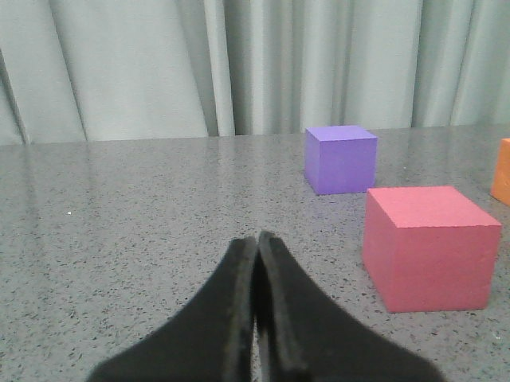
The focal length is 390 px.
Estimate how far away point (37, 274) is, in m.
0.288
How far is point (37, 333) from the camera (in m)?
0.231
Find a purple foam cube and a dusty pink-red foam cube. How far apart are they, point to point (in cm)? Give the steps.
Purple foam cube: at (340, 157), depth ≈ 40.0 cm
Dusty pink-red foam cube: at (428, 247), depth ≈ 22.5 cm
Gap in the image plane ≈ 6.0 cm
Depth gap = 40.0 − 22.5 = 17.5 cm
Total distance = √(gap in the image plane² + depth gap²) = √(6.0² + 17.5²) = 18.5 cm
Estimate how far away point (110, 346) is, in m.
0.220
